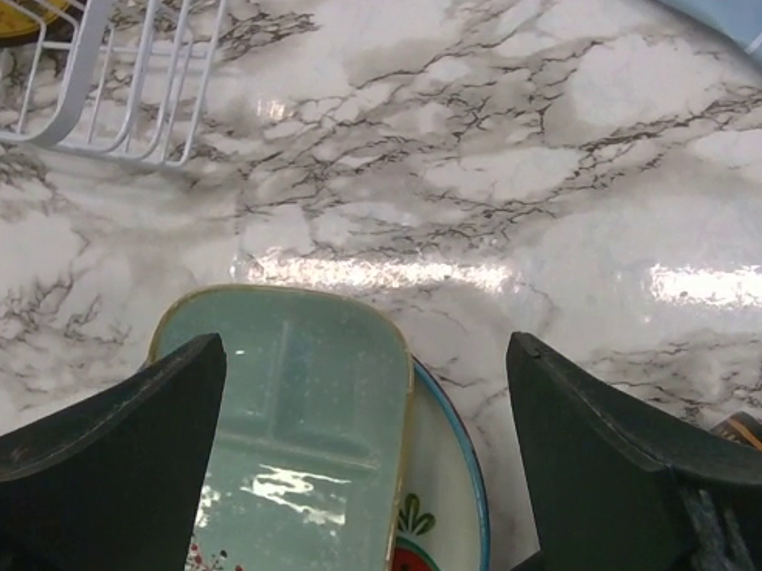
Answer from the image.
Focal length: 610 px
Q: How far are the fingers' ends from the top mint-green plate seen at <287, 560>? Report lengths in meters. Digits only.
A: 0.172
